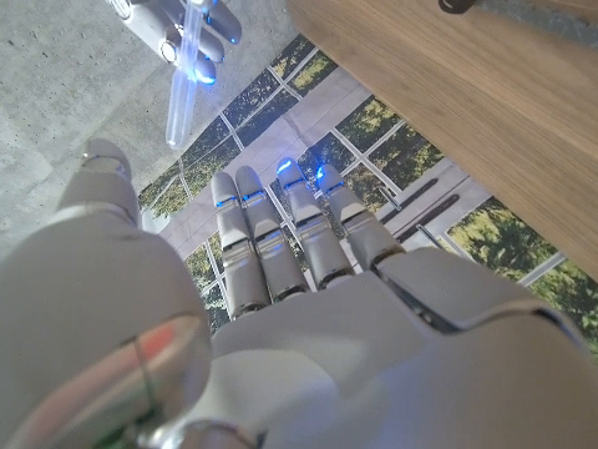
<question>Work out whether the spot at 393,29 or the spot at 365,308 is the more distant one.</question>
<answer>The spot at 393,29.</answer>
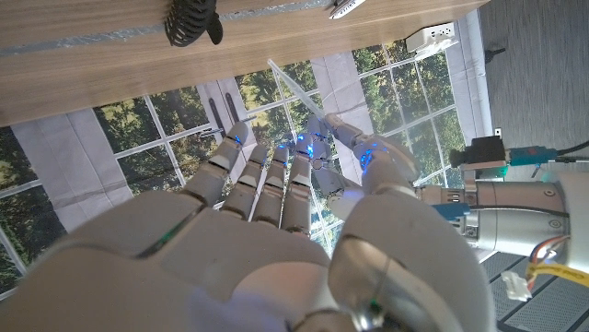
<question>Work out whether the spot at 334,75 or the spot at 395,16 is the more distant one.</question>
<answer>The spot at 334,75.</answer>
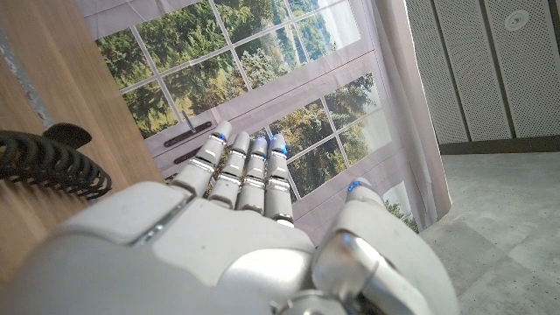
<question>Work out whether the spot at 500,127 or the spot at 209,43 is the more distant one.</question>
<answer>The spot at 500,127.</answer>
